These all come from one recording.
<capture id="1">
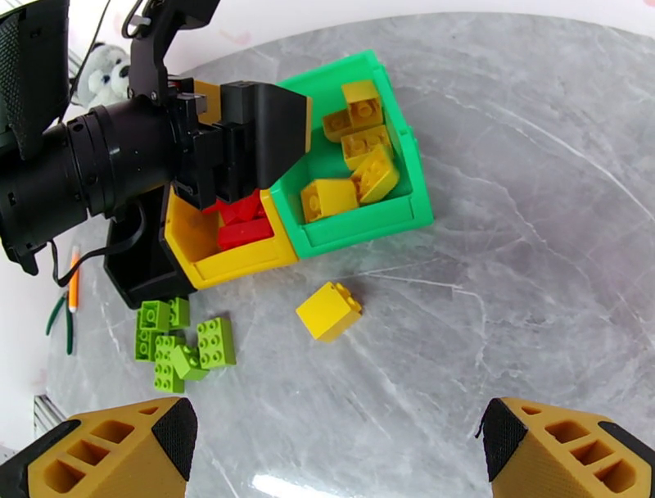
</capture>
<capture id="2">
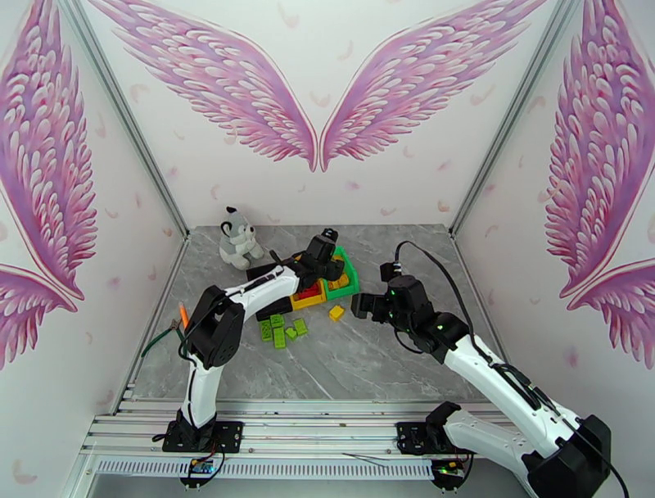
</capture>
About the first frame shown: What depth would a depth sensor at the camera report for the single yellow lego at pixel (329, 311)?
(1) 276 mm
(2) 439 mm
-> (1)
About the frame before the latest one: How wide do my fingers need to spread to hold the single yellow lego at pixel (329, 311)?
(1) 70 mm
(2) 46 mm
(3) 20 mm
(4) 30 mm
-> (2)
